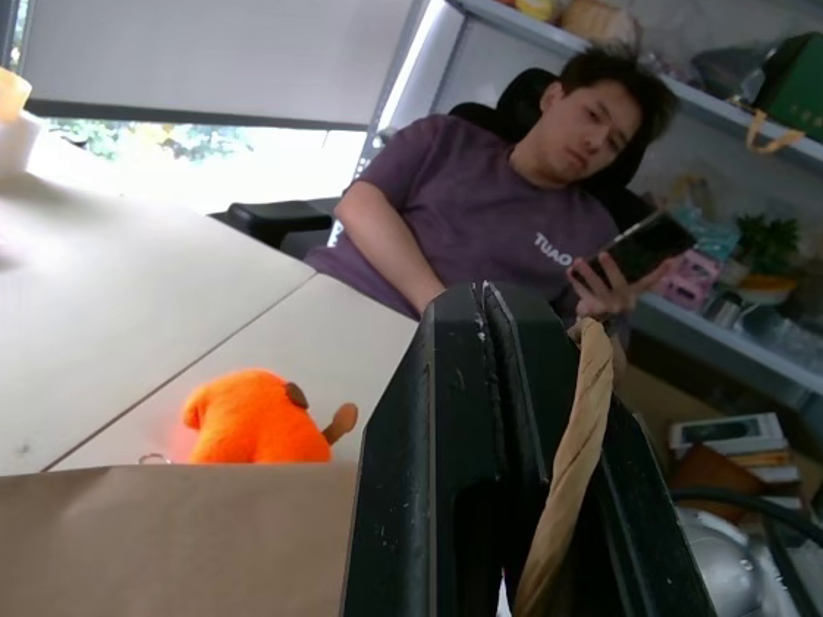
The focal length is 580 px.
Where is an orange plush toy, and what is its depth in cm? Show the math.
Pixel: (250, 415)
Edges: (184, 416), (357, 416)
Apparent size = 357 - 184 = 173 px
True size ≈ 10.4 cm
Depth = focal length * true size / apparent size = 580 * 10.4 / 173 = 34.9 cm
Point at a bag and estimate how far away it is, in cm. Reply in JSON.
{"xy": [589, 16], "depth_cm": 138.1}
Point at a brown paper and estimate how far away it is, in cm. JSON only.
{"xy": [129, 540], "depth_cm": 23.5}
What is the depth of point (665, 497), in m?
0.058
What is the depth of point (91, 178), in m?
0.623
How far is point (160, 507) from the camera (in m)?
0.246
